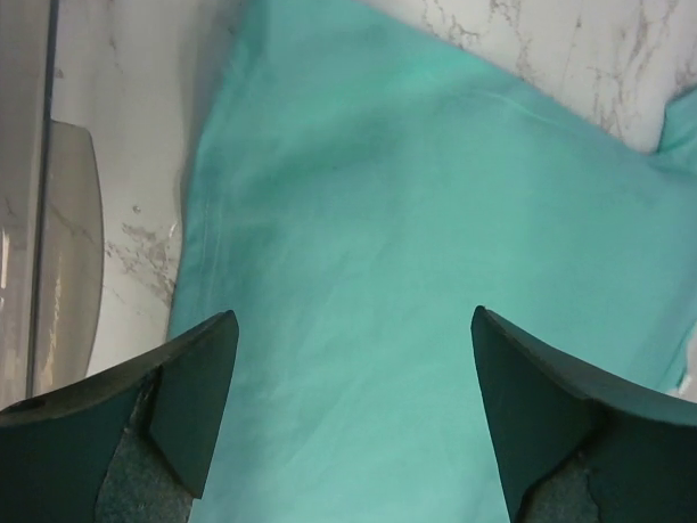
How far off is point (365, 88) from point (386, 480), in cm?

Roughly 27.5cm.

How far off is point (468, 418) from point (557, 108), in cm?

Roughly 24.0cm.

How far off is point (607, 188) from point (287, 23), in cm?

Roughly 27.3cm.

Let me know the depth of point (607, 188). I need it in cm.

About 34.2cm from the camera.

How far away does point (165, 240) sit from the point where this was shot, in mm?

Around 213mm.

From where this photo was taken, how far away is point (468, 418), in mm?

Looks like 351mm.

